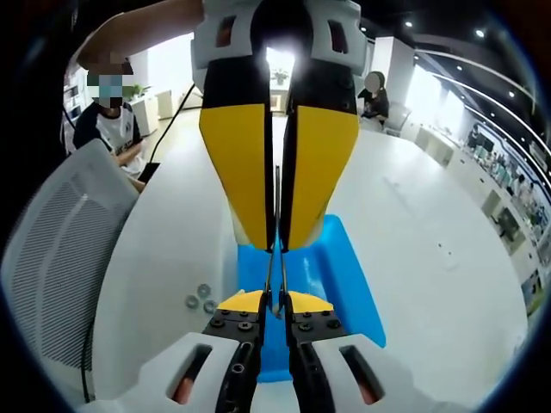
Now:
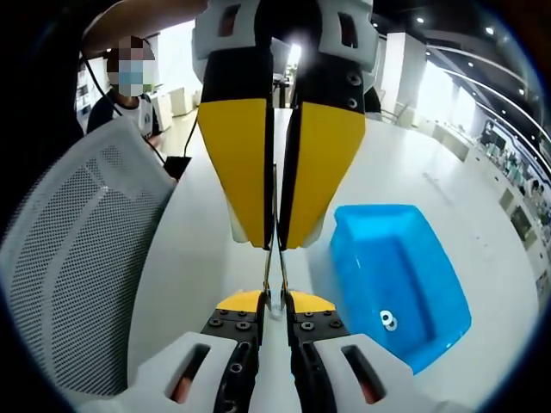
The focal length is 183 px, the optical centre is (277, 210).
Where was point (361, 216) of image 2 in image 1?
hidden
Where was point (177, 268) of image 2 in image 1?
[130, 263]
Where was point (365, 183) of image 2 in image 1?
hidden
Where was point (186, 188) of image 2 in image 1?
[145, 198]
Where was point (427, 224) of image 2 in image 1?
[345, 235]
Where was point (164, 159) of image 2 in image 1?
[143, 166]
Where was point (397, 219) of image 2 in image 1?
hidden
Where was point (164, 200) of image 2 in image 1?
[128, 208]
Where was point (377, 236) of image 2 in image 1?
hidden
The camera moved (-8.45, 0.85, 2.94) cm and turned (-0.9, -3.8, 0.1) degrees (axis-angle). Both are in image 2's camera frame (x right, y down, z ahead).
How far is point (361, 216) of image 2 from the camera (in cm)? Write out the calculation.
Same point in image 1: hidden, so can't triangulate
Depth by eye ≈ 17.5 cm
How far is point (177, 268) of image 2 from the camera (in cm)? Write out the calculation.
Same point in image 1: (130, 263)
Lens distortion: too large to triangulate
Depth by eye ≈ 17.0 cm
